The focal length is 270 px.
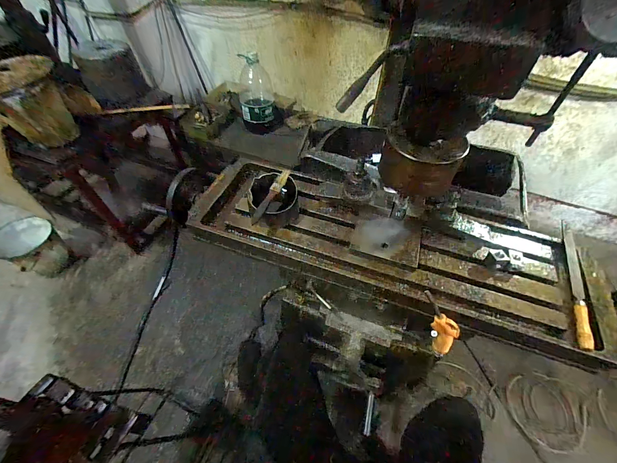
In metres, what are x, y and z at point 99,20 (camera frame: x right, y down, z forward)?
(-1.085, -1.096, 1.425)

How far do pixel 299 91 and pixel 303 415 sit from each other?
5.464 feet

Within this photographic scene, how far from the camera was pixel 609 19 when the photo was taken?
216 mm

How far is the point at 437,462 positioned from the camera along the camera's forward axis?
1.807 ft

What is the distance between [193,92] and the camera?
1924 mm

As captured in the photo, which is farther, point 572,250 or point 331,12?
point 331,12

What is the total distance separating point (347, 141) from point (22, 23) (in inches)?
52.71

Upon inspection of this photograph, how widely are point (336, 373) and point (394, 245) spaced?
12.40 inches

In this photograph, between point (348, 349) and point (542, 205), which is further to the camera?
point (542, 205)

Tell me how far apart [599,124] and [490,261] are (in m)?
1.340

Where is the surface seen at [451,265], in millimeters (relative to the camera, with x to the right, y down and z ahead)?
(277, 66, 530)

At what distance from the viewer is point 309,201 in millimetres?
612

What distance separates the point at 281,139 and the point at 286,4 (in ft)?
2.165

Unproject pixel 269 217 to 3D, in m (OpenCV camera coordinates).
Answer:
(-0.081, -0.030, 0.574)

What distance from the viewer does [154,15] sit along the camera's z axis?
1.566m

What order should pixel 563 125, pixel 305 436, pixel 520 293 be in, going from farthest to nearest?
pixel 563 125 → pixel 305 436 → pixel 520 293

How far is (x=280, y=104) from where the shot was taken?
1510 mm

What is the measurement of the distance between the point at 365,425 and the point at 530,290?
0.418 m

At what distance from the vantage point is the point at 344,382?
60.0 cm

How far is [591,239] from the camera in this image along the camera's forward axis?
1.672 metres

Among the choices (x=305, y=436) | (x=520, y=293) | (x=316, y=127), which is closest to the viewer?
(x=520, y=293)

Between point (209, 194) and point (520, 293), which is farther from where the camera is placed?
point (209, 194)

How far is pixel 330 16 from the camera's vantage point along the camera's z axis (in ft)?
4.565
